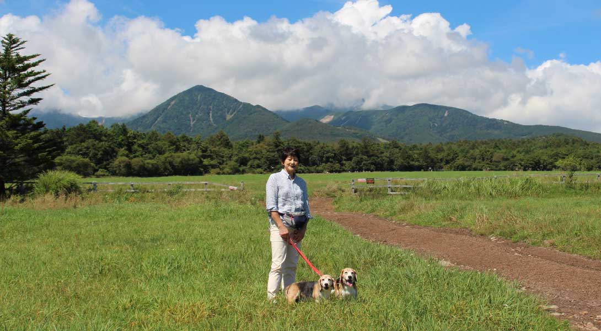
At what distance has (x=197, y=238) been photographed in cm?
850

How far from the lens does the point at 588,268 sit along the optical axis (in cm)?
662

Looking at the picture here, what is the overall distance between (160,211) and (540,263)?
38.9 ft

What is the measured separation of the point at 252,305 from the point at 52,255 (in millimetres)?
4673

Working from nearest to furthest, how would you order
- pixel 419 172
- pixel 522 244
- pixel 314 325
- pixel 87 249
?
pixel 314 325, pixel 87 249, pixel 522 244, pixel 419 172

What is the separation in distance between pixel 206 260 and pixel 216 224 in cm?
445

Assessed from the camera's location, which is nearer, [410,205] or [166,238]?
[166,238]

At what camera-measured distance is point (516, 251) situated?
801 centimetres

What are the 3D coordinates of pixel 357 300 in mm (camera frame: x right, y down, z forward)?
(651, 1554, 4285)

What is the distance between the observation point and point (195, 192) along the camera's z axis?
21875 millimetres

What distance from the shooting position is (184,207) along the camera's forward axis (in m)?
14.7

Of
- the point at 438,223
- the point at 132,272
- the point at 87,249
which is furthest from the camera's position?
the point at 438,223

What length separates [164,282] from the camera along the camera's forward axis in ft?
16.8

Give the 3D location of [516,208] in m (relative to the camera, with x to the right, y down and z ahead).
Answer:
(6.95, 1.39, 11.98)

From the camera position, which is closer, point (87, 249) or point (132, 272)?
point (132, 272)

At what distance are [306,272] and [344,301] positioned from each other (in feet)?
5.40

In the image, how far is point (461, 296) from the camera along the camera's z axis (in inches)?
176

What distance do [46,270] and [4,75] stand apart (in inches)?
750

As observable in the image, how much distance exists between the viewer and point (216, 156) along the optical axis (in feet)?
259

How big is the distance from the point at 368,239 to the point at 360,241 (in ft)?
5.57

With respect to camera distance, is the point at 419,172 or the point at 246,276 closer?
the point at 246,276

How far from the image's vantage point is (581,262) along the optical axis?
7.04 meters

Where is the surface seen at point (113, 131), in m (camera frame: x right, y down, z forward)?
(-35.99, -6.52, 71.50)
